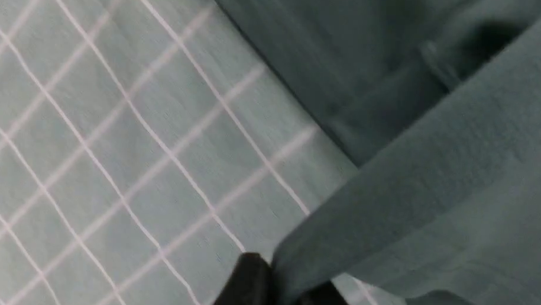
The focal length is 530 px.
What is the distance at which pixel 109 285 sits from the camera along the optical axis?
1.137ft

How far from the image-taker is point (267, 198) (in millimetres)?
293

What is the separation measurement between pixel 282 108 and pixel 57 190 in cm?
16.7

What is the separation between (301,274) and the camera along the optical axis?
0.336 ft

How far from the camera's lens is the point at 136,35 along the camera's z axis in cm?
30.2

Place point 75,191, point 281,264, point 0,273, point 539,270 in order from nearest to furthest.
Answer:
point 281,264
point 539,270
point 75,191
point 0,273

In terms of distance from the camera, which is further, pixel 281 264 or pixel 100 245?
pixel 100 245

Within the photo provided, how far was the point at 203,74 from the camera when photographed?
292mm

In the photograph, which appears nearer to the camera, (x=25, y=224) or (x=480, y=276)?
(x=480, y=276)

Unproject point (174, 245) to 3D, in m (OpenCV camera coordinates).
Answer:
(-0.058, 0.056, 0.322)

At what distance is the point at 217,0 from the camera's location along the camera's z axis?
0.280m

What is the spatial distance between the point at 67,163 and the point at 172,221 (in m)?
0.082

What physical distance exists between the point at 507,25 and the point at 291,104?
0.106m

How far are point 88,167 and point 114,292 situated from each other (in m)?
0.084

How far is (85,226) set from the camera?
1.130 ft

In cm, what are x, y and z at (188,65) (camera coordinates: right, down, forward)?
(-4.5, -4.8, 29.5)

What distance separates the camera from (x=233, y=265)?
309 mm
